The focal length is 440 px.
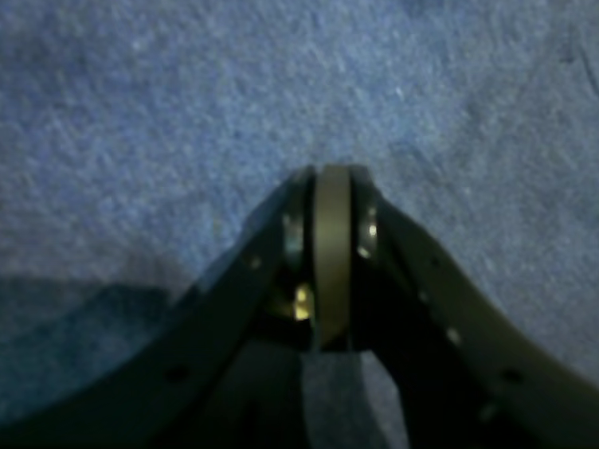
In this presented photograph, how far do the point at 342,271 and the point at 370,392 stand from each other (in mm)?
39

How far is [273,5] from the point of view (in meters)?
0.107

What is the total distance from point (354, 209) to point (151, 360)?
5.0 centimetres

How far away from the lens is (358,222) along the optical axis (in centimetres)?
9.4

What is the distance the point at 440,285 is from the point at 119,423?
51mm

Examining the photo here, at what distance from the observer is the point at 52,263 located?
97 mm

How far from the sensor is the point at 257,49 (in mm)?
107

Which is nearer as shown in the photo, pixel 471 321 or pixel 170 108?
pixel 471 321

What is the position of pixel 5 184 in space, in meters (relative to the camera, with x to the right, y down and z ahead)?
(-0.056, -0.008, 0.093)

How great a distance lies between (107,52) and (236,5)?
3.0cm

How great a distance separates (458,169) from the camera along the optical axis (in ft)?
0.406

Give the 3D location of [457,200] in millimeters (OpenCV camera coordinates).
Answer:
(47, -7, 124)

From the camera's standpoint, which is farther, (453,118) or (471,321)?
(453,118)

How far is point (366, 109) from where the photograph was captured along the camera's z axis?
115 millimetres

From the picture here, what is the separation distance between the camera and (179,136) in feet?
0.338

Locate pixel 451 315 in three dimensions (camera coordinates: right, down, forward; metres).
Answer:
(0.024, 0.015, 0.068)

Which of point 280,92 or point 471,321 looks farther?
point 280,92

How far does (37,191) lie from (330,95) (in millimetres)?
67

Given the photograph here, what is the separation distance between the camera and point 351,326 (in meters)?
0.099

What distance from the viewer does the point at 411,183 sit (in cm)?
12.0

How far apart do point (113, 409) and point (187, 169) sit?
58mm
